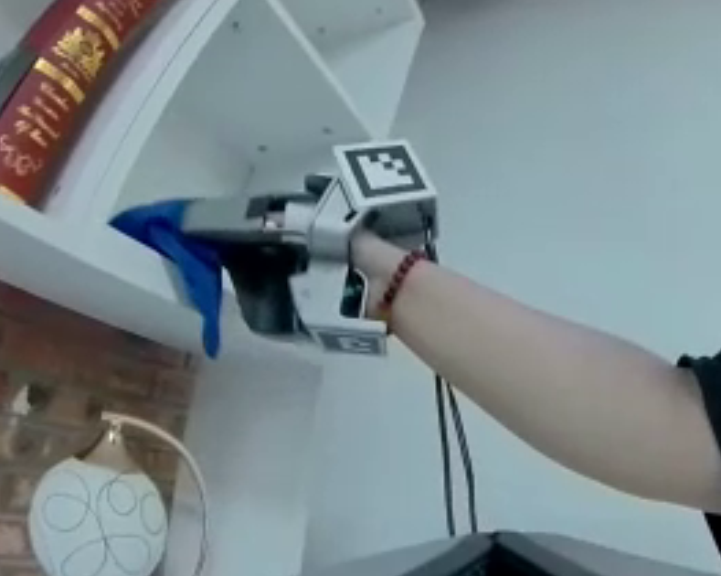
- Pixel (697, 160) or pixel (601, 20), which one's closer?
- Pixel (697, 160).
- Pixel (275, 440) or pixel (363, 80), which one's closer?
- Pixel (275, 440).
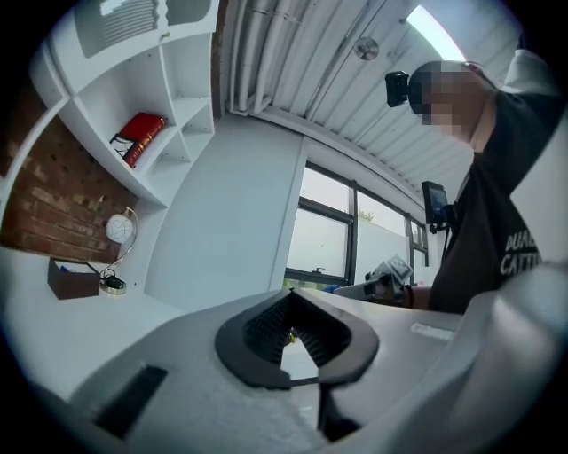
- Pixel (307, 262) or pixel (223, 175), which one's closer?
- Pixel (223, 175).
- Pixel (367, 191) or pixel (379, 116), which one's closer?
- Pixel (379, 116).
